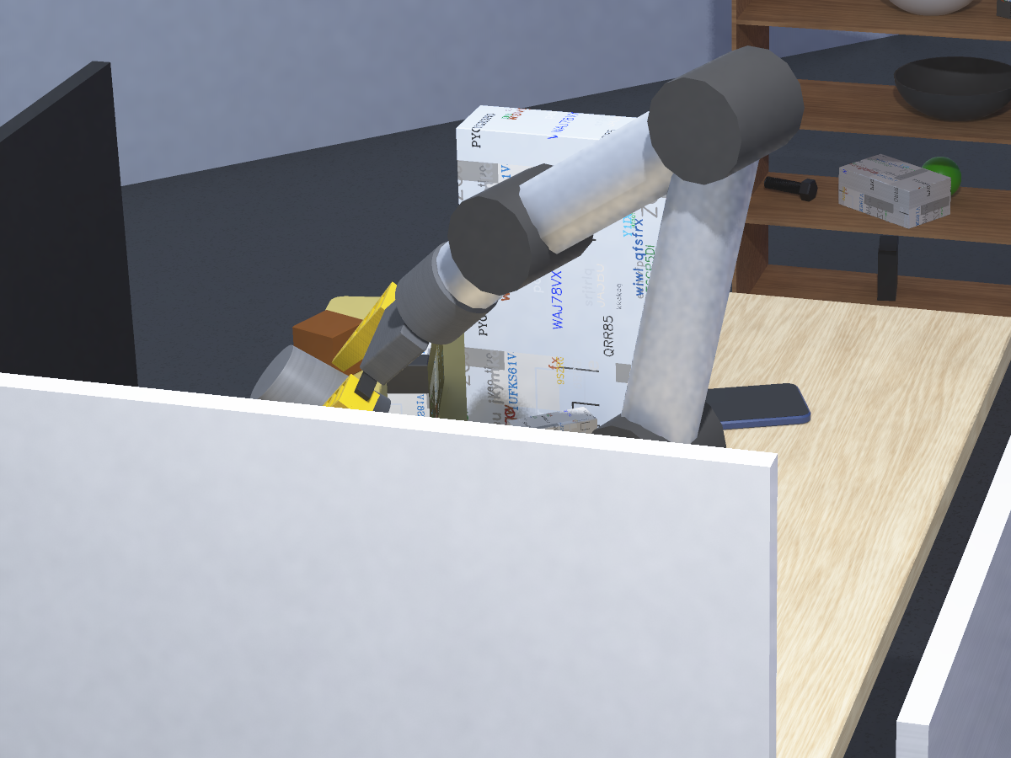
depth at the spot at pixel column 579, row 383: 2.59 m.
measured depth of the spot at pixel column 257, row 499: 1.99 m.
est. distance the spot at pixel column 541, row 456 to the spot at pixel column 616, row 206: 0.36 m.
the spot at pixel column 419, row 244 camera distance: 5.23 m.
